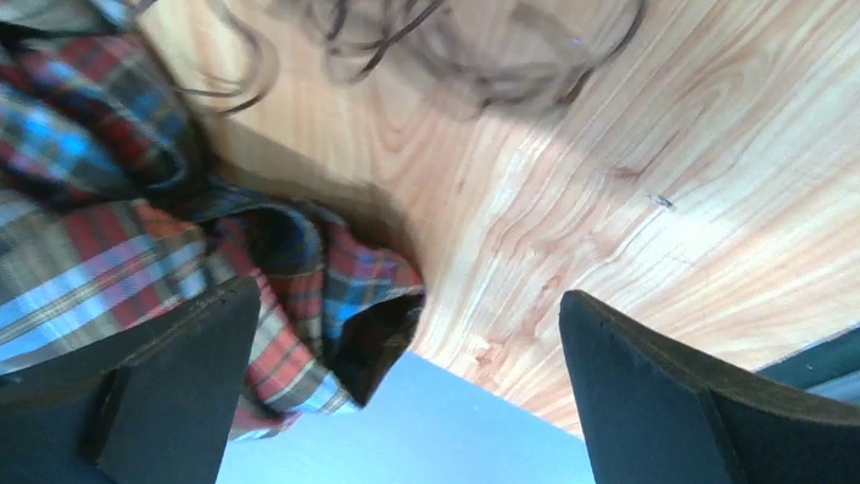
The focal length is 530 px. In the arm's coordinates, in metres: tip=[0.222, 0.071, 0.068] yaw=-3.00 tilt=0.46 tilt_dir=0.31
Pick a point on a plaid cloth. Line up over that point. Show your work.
Plaid cloth: at (65, 224)
Going straight down, the gripper lands at: (488, 154)
Offset right in the picture ≈ -0.135 m
Offset up in the picture ≈ -0.027 m
Picture right, in the arm's axes = (cos(yaw), sin(yaw)) = (cos(-3.00), sin(-3.00)) = (-0.990, -0.141)
Picture up, in the arm's axes = (-sin(yaw), cos(yaw)) = (0.141, -0.990)
Move = offset right × picture right + offset up × picture up = -0.135 × (-0.990, -0.141) + (-0.027) × (0.141, -0.990) = (0.130, 0.046) m
Target = tip + move = (0.222, 0.071) + (0.130, 0.046) = (0.352, 0.117) m
Length of the move = √(0.130² + 0.046²) = 0.138 m
Lined up to begin with (within 0.02 m)? 0.138 ≥ 0.02, so no
